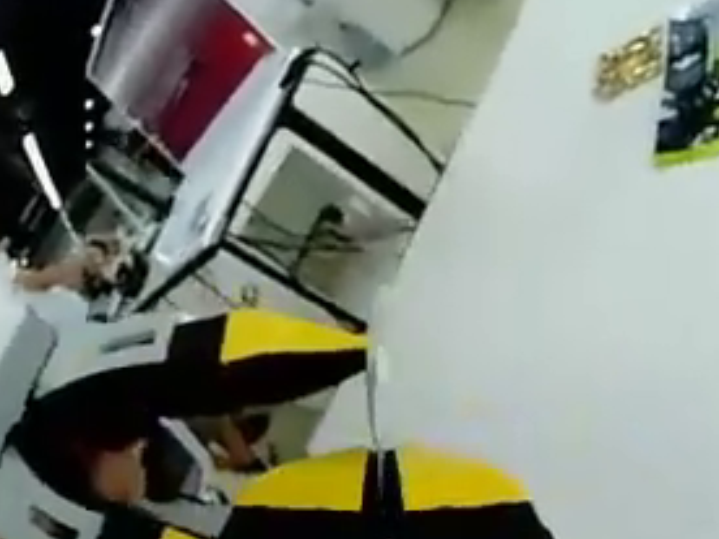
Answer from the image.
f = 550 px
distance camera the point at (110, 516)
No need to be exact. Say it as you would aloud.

One hundred twenty-four millimetres.

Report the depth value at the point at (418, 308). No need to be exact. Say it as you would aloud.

Four hundred fifty-three millimetres.

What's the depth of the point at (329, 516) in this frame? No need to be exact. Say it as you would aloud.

Eighty-four millimetres.

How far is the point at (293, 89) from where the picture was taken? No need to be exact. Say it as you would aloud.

Five hundred thirty-two millimetres.

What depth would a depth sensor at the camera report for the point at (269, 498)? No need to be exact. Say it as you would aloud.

Eighty-nine millimetres.

